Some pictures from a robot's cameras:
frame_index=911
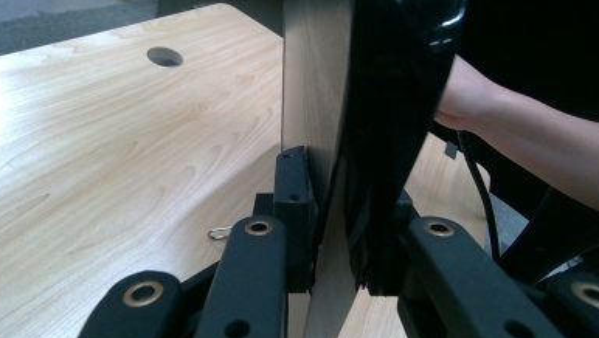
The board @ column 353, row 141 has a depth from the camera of 6.0 cm.
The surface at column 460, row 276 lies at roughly 6.2 cm from the camera.
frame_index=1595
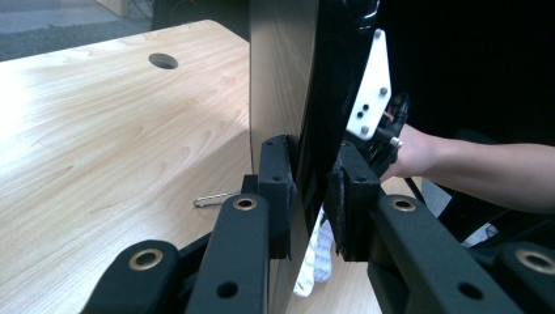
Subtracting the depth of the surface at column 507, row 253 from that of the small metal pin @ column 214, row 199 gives 28.2 cm.
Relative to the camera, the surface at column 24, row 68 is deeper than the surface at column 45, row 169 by 7.8 cm.
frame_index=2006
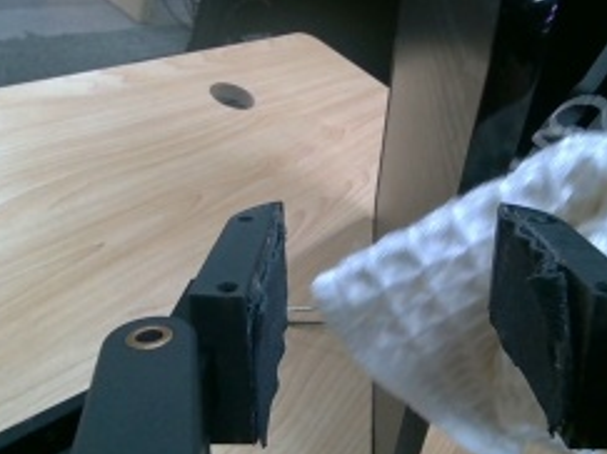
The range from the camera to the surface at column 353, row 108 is 66.6 cm.
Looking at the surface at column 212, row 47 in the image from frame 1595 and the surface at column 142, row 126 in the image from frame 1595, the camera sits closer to the surface at column 142, row 126 in the image from frame 1595.
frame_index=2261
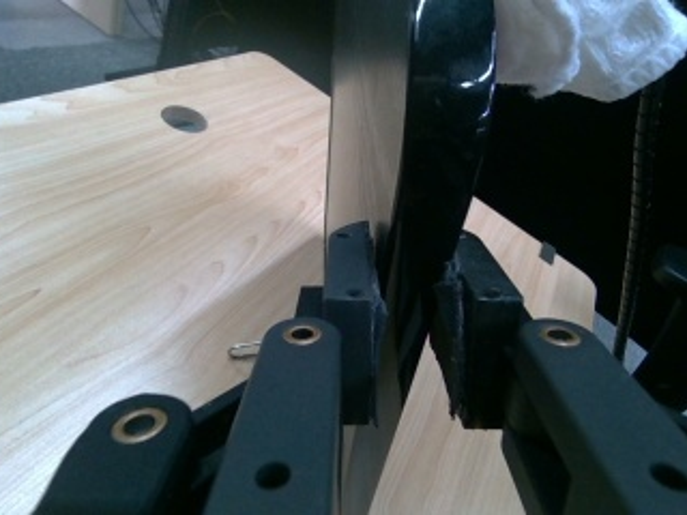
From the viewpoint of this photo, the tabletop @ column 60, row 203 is 37.1 cm away.
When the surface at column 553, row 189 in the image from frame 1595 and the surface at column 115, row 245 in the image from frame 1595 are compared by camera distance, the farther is the surface at column 553, row 189 in the image from frame 1595.
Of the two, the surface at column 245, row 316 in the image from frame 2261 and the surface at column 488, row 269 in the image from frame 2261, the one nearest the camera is the surface at column 488, row 269 in the image from frame 2261.
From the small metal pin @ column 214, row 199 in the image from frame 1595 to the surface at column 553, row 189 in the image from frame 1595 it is 42.2 cm.
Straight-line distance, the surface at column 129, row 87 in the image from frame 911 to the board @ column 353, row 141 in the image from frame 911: 42.3 cm.
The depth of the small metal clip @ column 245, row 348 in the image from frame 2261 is 34.6 cm.
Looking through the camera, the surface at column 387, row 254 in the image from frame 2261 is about 8.7 cm away.
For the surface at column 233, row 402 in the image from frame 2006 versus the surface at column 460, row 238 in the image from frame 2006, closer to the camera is the surface at column 233, row 402 in the image from frame 2006.
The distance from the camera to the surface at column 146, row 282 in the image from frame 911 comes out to 6.3 cm.
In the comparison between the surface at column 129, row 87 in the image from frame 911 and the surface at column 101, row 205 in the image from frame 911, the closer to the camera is the surface at column 101, row 205 in the image from frame 911.
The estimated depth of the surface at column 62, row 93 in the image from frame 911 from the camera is 36.3 cm.
